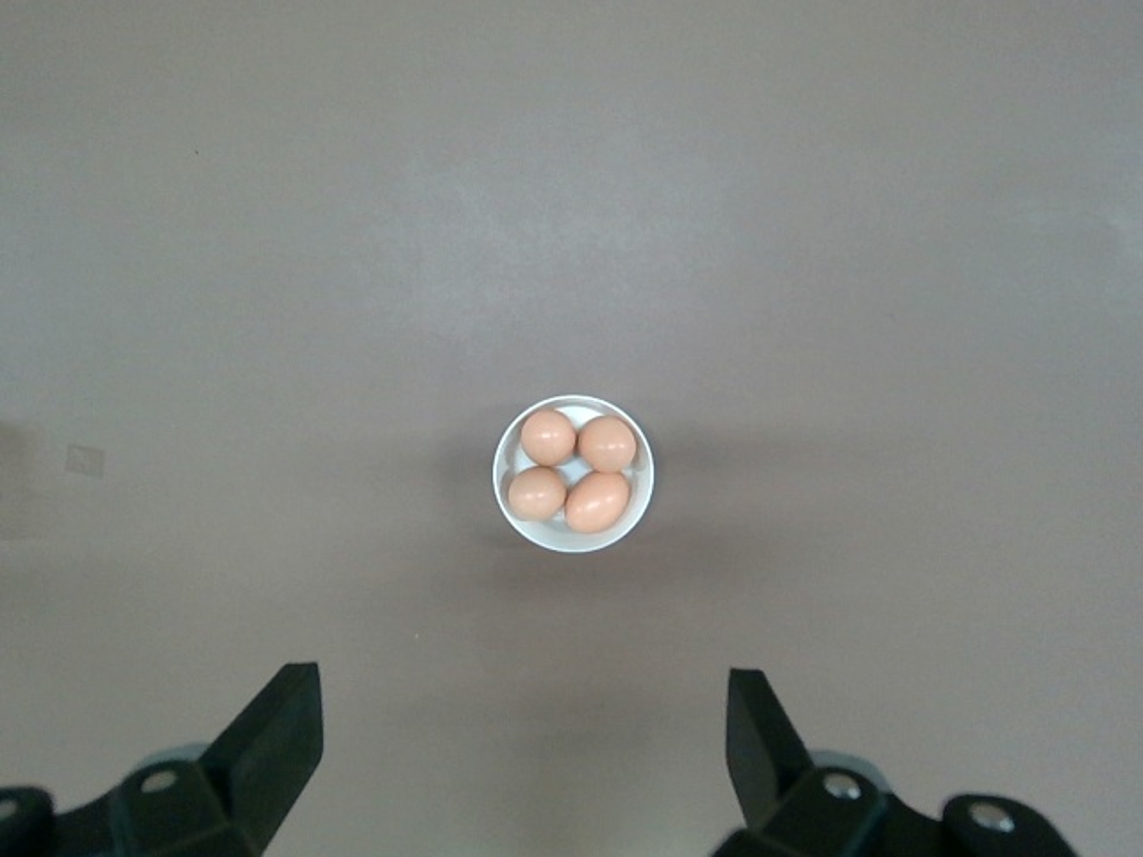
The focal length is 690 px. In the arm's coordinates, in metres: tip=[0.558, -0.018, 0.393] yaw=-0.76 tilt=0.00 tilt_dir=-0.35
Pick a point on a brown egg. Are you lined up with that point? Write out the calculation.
Brown egg: pixel (597, 500)
Where the gripper would land: (556, 458)
Error right in the picture ~ 0.030 m
Error up in the picture ~ -0.032 m
Picture right, in the arm's axes = (cos(yaw), sin(yaw)) = (cos(-0.76), sin(-0.76)) = (0.725, -0.689)
Picture up, in the arm's axes = (-sin(yaw), cos(yaw)) = (0.689, 0.725)
Move = error right * picture right + error up * picture up = 0.030 * (0.725, -0.689) + (-0.032) * (0.689, 0.725) = (0.000, -0.044) m
New position = tip + move = (0.558, -0.018) + (0.000, -0.044) = (0.558, -0.062) m
Distance to move = sqrt(0.000**2 + (-0.044)**2) = 0.044 m
Lined up (within 0.02 m)? 0.044 >= 0.02, so no
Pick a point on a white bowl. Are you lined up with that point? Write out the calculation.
White bowl: pixel (549, 534)
Where the gripper would land: (556, 458)
Error right in the picture ~ -0.006 m
Error up in the picture ~ -0.060 m
Picture right, in the arm's axes = (cos(yaw), sin(yaw)) = (cos(-0.76), sin(-0.76)) = (0.725, -0.689)
Picture up, in the arm's axes = (-sin(yaw), cos(yaw)) = (0.689, 0.725)
Move = error right * picture right + error up * picture up = -0.006 * (0.725, -0.689) + (-0.060) * (0.689, 0.725) = (-0.046, -0.039) m
New position = tip + move = (0.558, -0.018) + (-0.046, -0.039) = (0.512, -0.057) m
Distance to move = sqrt((-0.046)**2 + (-0.039)**2) = 0.060 m
Lined up (within 0.02 m)? 0.060 >= 0.02, so no
